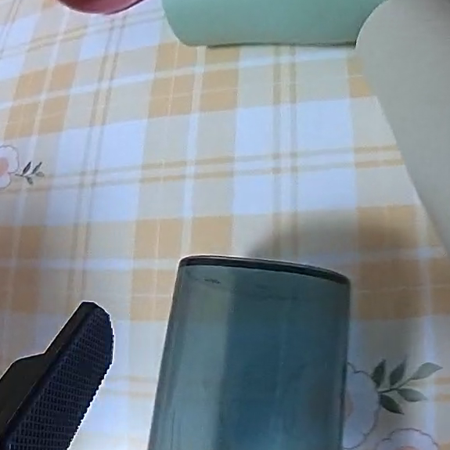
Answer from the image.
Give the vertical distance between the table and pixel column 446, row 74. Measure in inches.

Its height is 2.3 in.

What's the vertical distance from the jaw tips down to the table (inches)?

I'd estimate 2.9 in.

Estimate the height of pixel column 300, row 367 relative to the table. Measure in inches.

Its height is 2.2 in.

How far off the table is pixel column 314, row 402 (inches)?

Its height is 2.0 in.

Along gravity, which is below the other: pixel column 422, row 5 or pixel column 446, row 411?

It's pixel column 446, row 411.

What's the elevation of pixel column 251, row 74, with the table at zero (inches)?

It's 0.0 in up.

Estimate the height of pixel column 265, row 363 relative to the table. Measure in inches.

Its height is 2.3 in.

